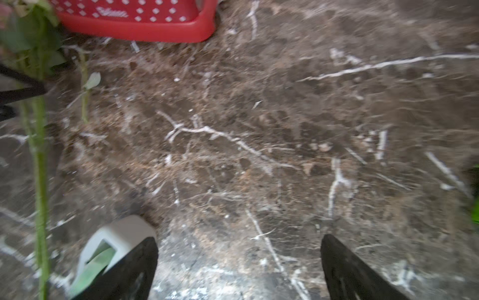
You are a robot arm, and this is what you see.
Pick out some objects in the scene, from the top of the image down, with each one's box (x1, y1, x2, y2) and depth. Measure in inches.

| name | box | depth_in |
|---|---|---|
| red plastic basket | [50, 0, 217, 42] | 9.4 |
| bright green object | [69, 248, 116, 298] | 7.0 |

